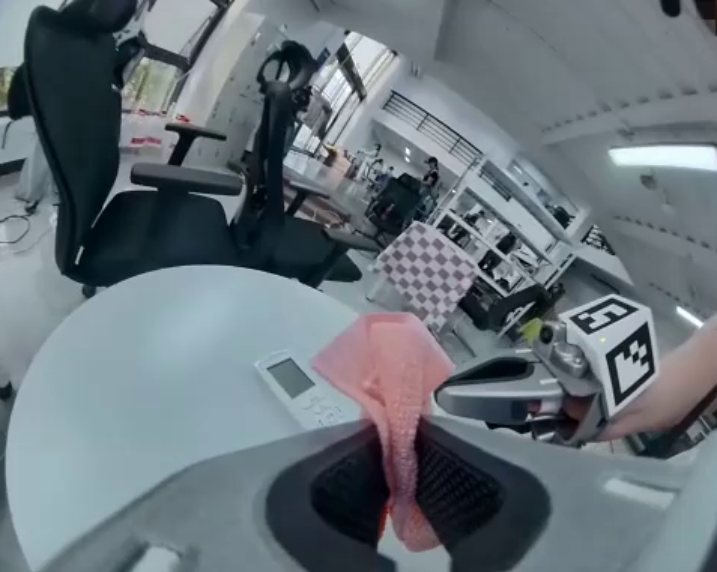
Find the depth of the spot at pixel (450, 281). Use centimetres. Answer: About 155.1 cm from the camera.
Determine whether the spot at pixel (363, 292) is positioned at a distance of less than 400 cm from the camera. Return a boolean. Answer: true
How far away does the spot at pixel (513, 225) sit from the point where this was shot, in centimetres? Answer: The depth is 269.5 cm.
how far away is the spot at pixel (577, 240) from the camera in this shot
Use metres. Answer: The spot at pixel (577, 240) sits about 2.632 m away.
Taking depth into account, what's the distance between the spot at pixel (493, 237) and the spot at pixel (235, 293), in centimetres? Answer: My estimate is 363.0 cm.
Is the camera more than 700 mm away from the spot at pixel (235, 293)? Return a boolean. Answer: false
